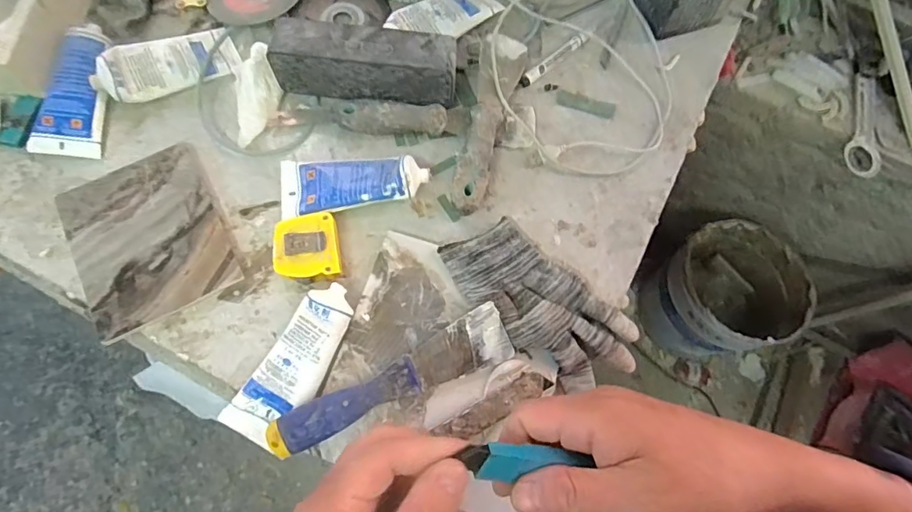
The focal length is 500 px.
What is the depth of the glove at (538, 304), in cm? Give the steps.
Edge pixels: (479, 234), (632, 372)
Physical size parallel to the image plane ≈ 17.2 cm
Apparent size = √((632 − 479)² + (372 − 234)²) = 206 px
Distance = focal length × physical size ÷ apparent size = 500 × 17.2 ÷ 206 = 41.7 cm
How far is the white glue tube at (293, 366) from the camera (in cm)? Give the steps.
Edge pixels: (346, 289), (242, 434)
Physical size parallel to the image plane ≈ 13.9 cm
Apparent size = √((346 − 242)² + (434 − 289)²) = 178 px
Distance = focal length × physical size ÷ apparent size = 500 × 13.9 ÷ 178 = 39.0 cm
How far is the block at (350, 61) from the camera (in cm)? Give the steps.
Edge pixels: (267, 52), (455, 74)
Physical size parallel to the image plane ≈ 17.6 cm
Apparent size = √((455 − 267)² + (74 − 52)²) = 189 px
Distance = focal length × physical size ÷ apparent size = 500 × 17.6 ÷ 189 = 46.6 cm
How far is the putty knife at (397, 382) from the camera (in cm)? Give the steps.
Edge pixels: (268, 445), (503, 327)
Physical size parallel to the image plane ≈ 20.1 cm
Apparent size = √((503 − 268)² + (445 − 327)²) = 263 px
Distance = focal length × physical size ÷ apparent size = 500 × 20.1 ÷ 263 = 38.2 cm
